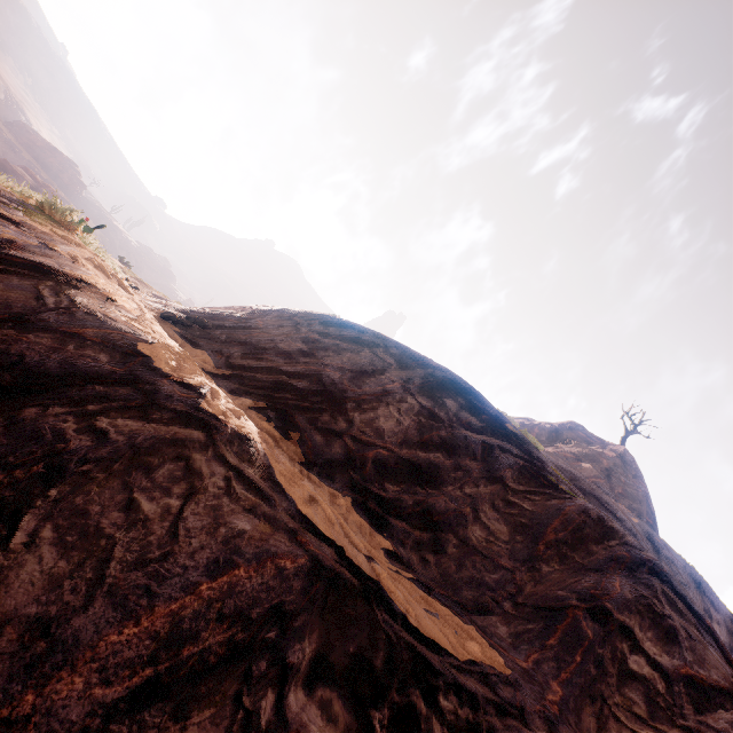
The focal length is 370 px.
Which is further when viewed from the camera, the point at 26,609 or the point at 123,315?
the point at 123,315

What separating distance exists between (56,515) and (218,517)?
1.85ft

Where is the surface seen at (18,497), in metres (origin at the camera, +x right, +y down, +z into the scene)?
(-1.29, 0.49, 1.36)

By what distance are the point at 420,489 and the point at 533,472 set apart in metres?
1.75

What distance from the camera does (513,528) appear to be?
365 cm

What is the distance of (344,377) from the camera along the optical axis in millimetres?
5066

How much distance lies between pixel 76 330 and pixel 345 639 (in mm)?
2121

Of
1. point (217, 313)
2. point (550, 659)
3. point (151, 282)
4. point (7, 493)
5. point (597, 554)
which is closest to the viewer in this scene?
point (7, 493)

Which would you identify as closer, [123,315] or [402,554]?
[123,315]

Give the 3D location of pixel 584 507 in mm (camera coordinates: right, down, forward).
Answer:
(2366, 1534, 3975)

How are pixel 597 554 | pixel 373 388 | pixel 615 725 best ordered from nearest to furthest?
pixel 615 725 < pixel 597 554 < pixel 373 388

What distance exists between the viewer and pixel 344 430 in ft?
12.9

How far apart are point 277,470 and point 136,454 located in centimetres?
73

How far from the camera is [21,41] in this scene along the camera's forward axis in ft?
254

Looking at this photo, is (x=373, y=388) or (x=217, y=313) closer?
(x=373, y=388)

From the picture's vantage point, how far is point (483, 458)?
4504mm

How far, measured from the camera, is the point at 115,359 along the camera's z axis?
2.03m

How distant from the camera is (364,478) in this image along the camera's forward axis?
139 inches

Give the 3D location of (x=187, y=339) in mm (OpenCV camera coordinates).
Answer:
(-2292, -344, 4688)

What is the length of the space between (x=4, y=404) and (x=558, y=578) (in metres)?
3.91

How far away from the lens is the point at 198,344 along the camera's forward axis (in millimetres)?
4738

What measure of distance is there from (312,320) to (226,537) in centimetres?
516

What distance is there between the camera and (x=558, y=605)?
277 cm
